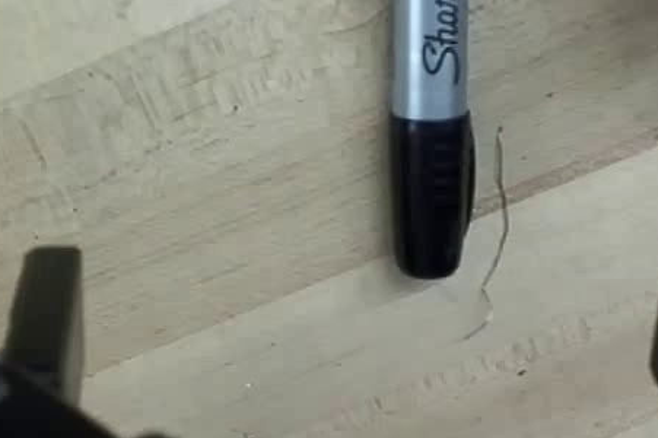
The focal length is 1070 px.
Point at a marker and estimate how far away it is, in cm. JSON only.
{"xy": [429, 124], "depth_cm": 30.6}
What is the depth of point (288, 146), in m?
0.33
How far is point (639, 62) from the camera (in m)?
0.33
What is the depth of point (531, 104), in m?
0.33
